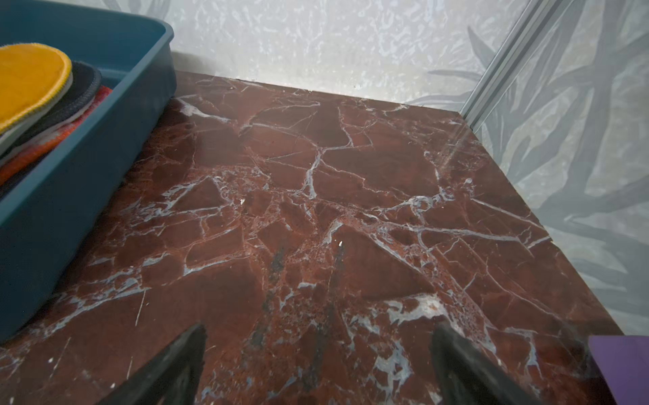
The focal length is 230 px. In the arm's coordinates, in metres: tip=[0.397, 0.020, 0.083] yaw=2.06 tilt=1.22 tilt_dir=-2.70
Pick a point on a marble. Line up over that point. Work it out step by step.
Marble: at (316, 222)
Where the gripper would land: (302, 368)
Error right in the picture ≈ 0.007 m
Error up in the picture ≈ 0.111 m
Picture right, in the arm's axes = (cos(yaw), sin(yaw)) = (cos(2.06), sin(2.06)) = (-0.470, 0.883)
Picture up, in the arm's axes = (-sin(yaw), cos(yaw)) = (-0.883, -0.470)
Move = error right × picture right + error up × picture up = 0.007 × (-0.470, 0.883) + 0.111 × (-0.883, -0.470) = (-0.101, -0.046) m
Goal = tip + move = (0.397, 0.020) + (-0.101, -0.046) = (0.296, -0.026) m
Distance to move = √((-0.101)² + (-0.046)²) = 0.111 m
Lined up already (within 0.02 m)? 0.111 ≥ 0.02, so no
